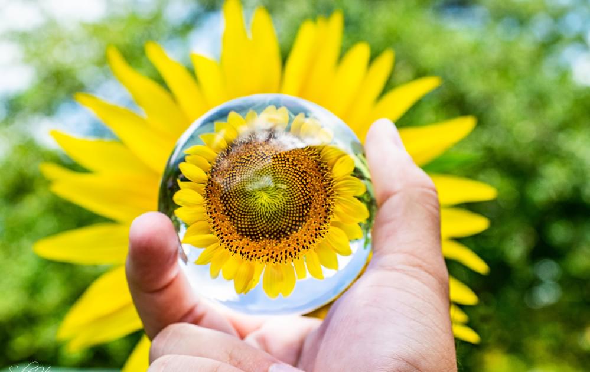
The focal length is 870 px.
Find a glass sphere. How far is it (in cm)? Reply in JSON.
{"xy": [270, 205], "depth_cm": 31.5}
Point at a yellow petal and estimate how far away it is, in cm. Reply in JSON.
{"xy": [105, 191], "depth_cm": 38.1}
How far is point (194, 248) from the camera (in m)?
0.323
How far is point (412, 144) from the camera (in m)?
0.385
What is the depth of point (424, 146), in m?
0.381
